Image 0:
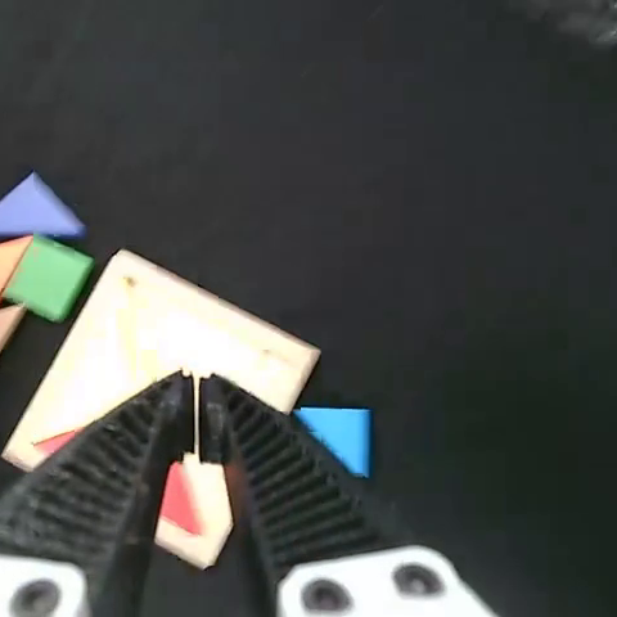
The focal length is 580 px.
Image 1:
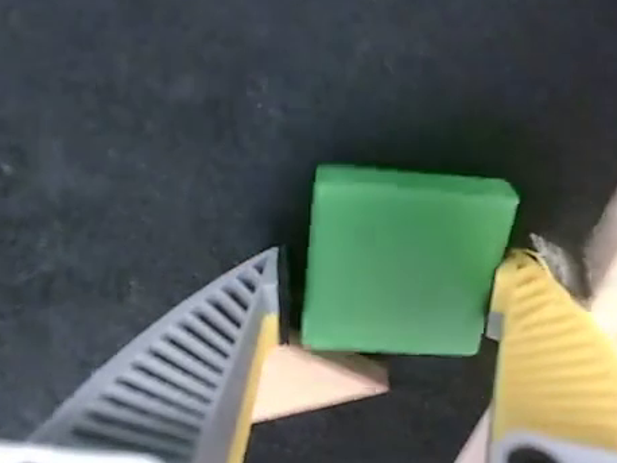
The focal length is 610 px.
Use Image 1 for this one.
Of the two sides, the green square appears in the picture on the right.
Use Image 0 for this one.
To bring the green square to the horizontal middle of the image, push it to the right.
